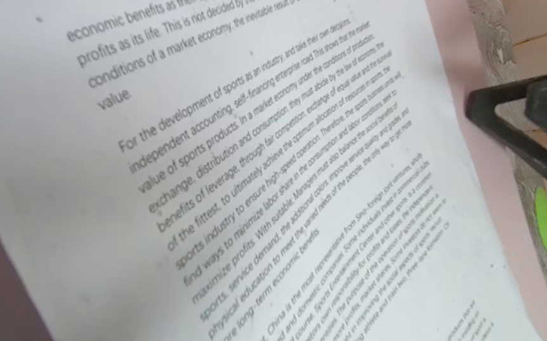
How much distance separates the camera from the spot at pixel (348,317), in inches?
7.2 in
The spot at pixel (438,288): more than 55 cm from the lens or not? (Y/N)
N
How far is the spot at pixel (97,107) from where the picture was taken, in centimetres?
12.5 cm
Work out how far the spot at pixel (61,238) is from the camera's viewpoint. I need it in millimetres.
118 mm
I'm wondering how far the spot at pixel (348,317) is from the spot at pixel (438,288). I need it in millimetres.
69 mm
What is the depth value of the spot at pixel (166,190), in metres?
0.137 m
